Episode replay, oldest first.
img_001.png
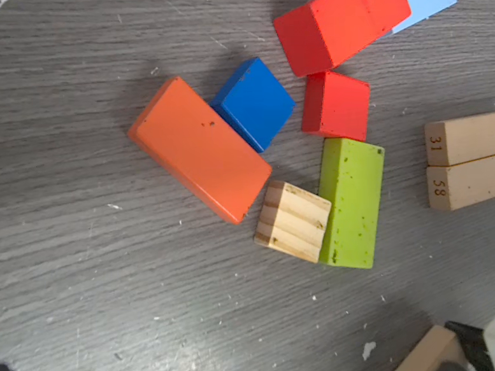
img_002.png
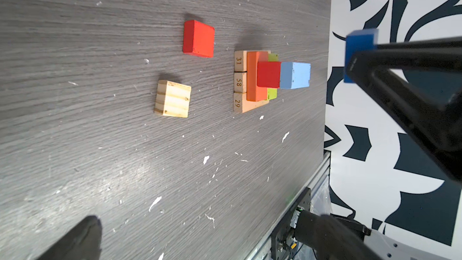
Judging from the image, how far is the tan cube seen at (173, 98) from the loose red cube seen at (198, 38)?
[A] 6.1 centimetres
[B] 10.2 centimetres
A
